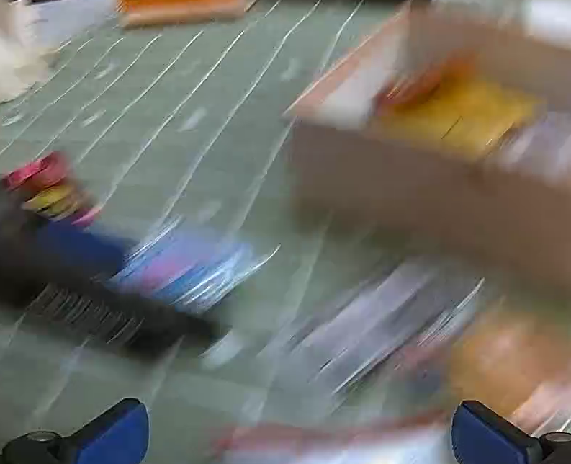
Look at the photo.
**Question:** Looking at this photo, what's the depth of point 455,354 (centimetres)? Tell me briefly.
**Answer:** Around 21.6cm.

**Question:** Please tell me the depth of point 287,283 as seen from the camera. Give it in centimetres. Tell me briefly.
**Answer:** About 28.0cm.

**Question:** Is it point 402,290 or point 552,132 that's farther from the camera? Tell me briefly.
**Answer:** Point 552,132, by depth.

**Question:** How far does point 430,59 lie from the point of view of this shot (centimetres)? Tell me briefly.
**Answer:** Approximately 40.6cm.

**Question:** Is point 93,106 less than 20cm from the camera? Reply YES or NO.
**Answer:** NO.

